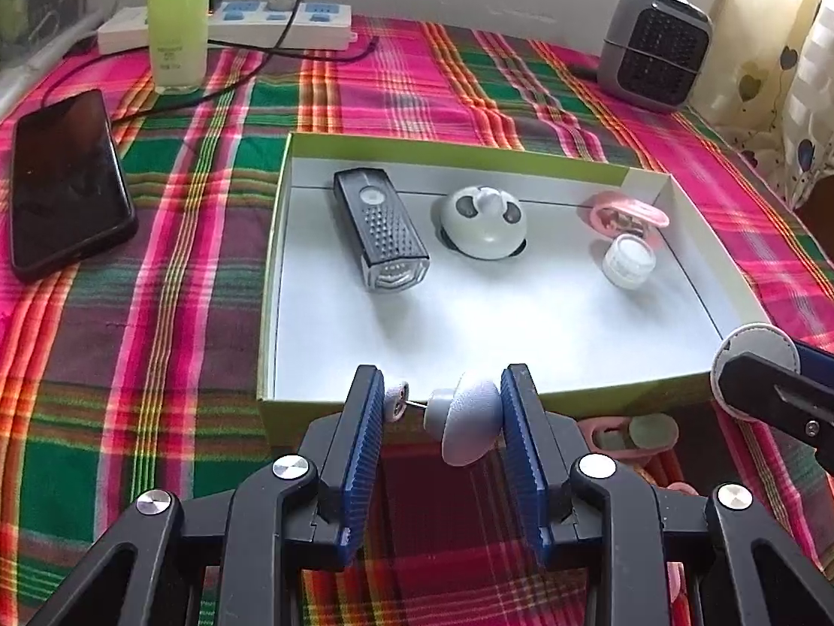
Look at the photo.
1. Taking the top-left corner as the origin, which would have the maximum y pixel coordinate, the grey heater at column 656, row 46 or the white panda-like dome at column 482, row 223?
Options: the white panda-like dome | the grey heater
the white panda-like dome
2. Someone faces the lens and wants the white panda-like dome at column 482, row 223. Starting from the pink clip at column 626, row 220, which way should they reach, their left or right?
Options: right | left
right
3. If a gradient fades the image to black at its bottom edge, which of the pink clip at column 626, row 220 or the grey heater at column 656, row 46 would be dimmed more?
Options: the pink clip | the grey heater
the pink clip
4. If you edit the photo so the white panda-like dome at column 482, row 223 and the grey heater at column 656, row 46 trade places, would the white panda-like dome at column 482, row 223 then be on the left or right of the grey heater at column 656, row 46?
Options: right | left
right
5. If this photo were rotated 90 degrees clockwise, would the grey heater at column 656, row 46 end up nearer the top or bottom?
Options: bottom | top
bottom
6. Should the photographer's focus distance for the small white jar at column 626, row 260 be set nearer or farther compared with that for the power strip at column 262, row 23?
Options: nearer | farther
nearer
